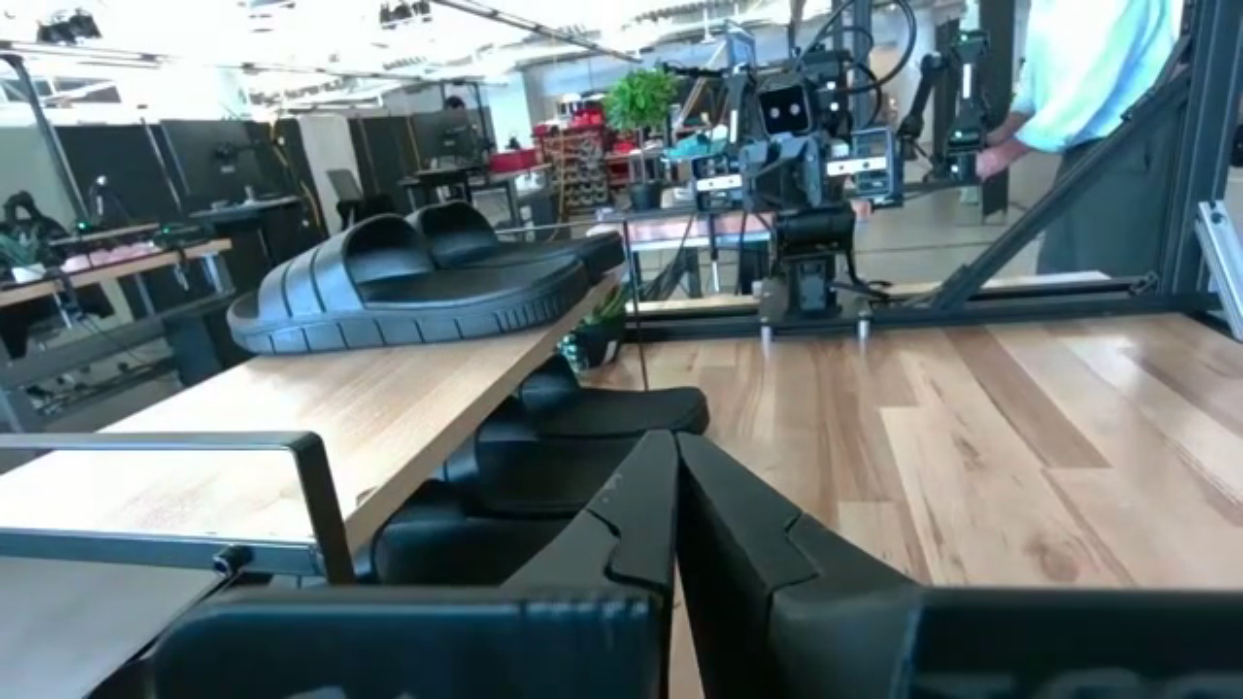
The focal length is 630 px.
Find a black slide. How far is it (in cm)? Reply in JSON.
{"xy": [360, 294], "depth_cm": 38.4}
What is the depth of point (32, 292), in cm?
258.2
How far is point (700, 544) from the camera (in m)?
0.082
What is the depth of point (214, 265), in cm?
349.6
